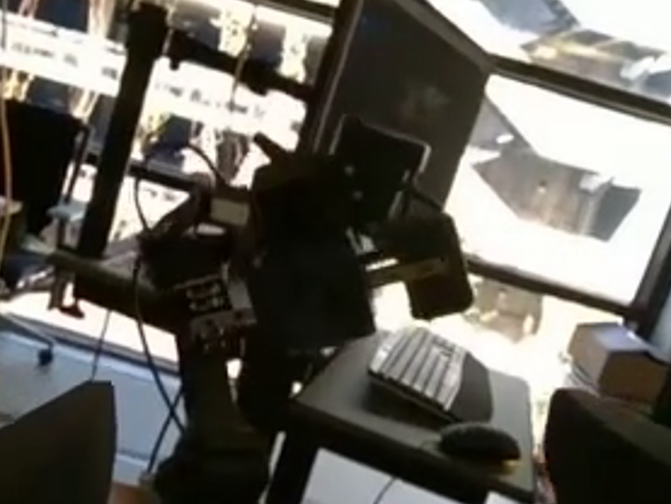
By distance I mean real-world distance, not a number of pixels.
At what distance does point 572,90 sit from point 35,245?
235.2 centimetres

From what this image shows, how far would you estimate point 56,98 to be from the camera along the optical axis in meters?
3.337

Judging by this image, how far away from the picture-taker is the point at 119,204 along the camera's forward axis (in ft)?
4.149

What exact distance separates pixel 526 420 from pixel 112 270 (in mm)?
732

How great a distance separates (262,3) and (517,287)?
1.683 metres

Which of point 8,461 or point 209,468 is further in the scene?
point 209,468

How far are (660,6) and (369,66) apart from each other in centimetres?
287.1

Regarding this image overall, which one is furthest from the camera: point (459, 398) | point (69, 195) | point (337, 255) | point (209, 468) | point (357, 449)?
point (69, 195)

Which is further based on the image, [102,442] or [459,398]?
[459,398]

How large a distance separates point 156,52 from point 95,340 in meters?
2.406

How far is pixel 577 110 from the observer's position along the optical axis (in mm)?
3558

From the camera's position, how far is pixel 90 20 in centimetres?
329.3

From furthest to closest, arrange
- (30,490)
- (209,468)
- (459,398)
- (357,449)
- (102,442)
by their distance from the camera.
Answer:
1. (459,398)
2. (357,449)
3. (209,468)
4. (102,442)
5. (30,490)

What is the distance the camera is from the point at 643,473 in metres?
0.084

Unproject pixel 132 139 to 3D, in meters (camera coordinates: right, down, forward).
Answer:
(-0.323, -0.177, 1.213)

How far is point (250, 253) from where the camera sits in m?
0.546

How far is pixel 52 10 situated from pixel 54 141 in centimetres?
72.7

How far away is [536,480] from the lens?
3.611 ft

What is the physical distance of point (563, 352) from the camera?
12.133 feet

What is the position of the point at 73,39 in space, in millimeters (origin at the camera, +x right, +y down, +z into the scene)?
(-1131, -911, 3302)

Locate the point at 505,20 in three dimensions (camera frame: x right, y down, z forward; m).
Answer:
(0.706, -0.980, 3.461)

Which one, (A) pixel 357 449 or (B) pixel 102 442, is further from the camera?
(A) pixel 357 449

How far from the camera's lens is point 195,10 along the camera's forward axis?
10.891 ft
